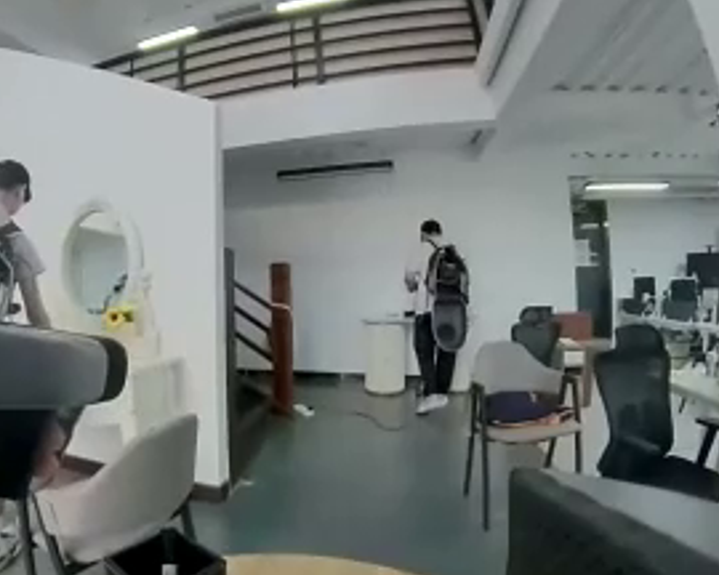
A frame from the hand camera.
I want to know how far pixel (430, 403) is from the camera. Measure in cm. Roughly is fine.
353 cm
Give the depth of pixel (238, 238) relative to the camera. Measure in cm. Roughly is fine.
450 cm
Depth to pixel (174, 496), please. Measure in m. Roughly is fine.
0.90 m
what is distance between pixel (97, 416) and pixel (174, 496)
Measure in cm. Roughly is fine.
80 cm
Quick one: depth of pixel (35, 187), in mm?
1918 mm
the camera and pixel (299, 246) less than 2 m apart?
no
